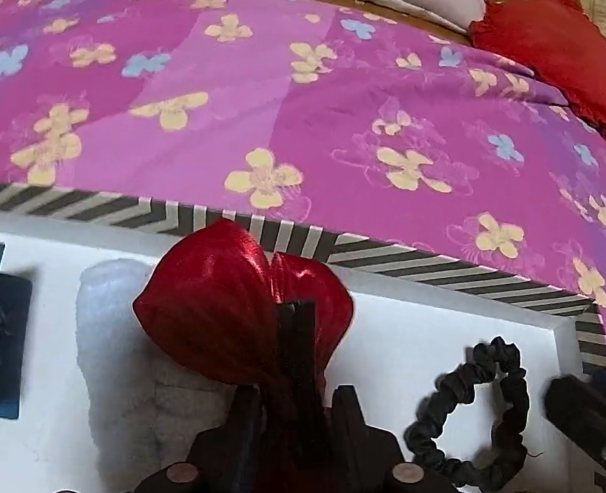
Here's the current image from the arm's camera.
**Question:** Depth reading at the red bow hair clip @ 232,307? Roughly is fine.
**Answer:** 4 inches from the camera.

**Question:** What's the camera depth reading for the striped tray @ 426,260? Roughly is fine.
**Answer:** It's 6 inches away.

**Question:** How far is the striped tray @ 426,260 to the white fluffy scrunchie @ 117,340? Roughly is fine.
**Answer:** About 5 inches, straight-line.

**Question:** Would the white fluffy scrunchie @ 117,340 be more than 8 inches from the camera in this shot? (yes/no)
**Answer:** no

**Question:** What's the camera's distance to the surface at 132,97? Roughly is fine.
**Answer:** Close to 9 inches.

**Question:** what is distance of the surface at 519,450 to the camera
Roughly is fine.
**Answer:** About 5 inches.

